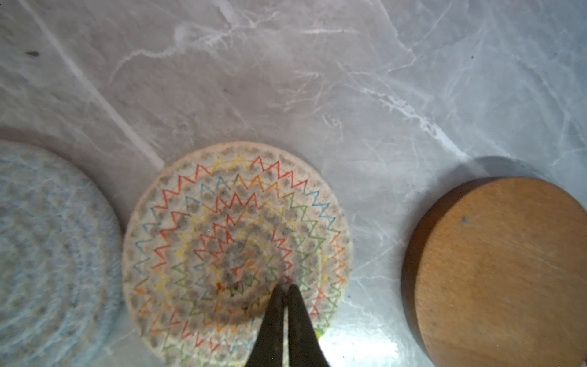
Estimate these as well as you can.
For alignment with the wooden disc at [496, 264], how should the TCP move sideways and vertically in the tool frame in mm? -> 106 mm right; 7 mm up
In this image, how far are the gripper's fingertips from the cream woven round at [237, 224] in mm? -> roughly 38 mm
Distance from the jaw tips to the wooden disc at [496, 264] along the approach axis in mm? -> roughly 11 mm
